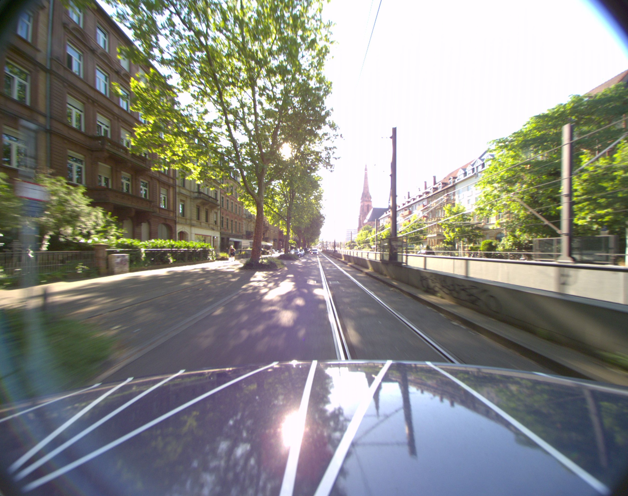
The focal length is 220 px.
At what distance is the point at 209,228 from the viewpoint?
32.8m

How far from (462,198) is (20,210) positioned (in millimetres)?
56121

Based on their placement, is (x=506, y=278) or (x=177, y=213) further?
(x=177, y=213)

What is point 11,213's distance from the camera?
2476 millimetres

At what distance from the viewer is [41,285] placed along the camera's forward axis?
7897 mm

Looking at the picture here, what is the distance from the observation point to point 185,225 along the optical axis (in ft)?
89.2

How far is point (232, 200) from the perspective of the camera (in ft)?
141

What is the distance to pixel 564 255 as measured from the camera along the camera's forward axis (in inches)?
395

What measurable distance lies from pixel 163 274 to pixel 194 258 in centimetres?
653

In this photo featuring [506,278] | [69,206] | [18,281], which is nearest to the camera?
[18,281]

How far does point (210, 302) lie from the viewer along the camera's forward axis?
6888mm

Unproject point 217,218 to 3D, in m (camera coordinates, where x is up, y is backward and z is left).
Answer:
(5.22, -36.47, 16.17)

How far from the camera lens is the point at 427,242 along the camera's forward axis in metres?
59.8

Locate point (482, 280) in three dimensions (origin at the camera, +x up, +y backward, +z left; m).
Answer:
(-2.05, -15.08, -11.41)

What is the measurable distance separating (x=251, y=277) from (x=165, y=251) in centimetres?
740

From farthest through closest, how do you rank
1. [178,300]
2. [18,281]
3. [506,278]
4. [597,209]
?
[597,209], [506,278], [178,300], [18,281]

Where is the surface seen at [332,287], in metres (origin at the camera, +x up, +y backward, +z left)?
(-1.60, -9.64, -0.75)

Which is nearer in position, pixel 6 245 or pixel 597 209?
pixel 6 245

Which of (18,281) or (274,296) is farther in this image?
(274,296)

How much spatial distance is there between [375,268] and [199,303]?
8975 mm

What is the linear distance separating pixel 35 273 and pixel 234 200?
36.7 m

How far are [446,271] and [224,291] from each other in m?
18.3

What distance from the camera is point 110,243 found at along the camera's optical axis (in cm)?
1140
